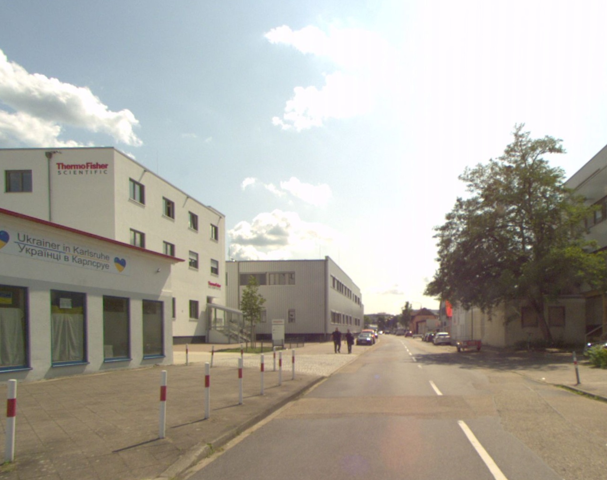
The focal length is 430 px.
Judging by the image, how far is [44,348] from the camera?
45.2 ft

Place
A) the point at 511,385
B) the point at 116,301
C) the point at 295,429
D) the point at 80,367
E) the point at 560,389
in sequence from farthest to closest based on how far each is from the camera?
the point at 116,301
the point at 80,367
the point at 511,385
the point at 560,389
the point at 295,429

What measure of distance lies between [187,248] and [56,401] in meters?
31.8

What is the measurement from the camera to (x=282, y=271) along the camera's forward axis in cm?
5713

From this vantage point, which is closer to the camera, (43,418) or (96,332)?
(43,418)

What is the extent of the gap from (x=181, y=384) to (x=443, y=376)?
833cm

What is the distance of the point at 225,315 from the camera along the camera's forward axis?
50.7 meters

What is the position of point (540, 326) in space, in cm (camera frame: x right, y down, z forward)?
(1754, 607, 2859)

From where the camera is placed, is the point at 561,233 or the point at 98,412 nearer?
the point at 98,412

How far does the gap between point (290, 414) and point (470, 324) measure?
4172 centimetres

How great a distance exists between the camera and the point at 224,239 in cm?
5257

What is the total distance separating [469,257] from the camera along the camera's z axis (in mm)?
27944

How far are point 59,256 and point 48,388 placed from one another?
13.2ft

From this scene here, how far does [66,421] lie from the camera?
8.04 m

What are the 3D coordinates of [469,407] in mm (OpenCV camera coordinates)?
(3524, 3487, 8175)

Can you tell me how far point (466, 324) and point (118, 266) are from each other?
39.7m

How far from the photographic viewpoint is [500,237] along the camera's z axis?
27.8 m

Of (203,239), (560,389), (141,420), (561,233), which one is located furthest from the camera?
(203,239)

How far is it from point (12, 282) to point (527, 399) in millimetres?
13819

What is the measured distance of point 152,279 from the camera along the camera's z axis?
18.9 meters

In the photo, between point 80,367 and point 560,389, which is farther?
point 80,367

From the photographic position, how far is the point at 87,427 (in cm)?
745

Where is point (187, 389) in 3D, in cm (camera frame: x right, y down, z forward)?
(-309, 409, 1201)
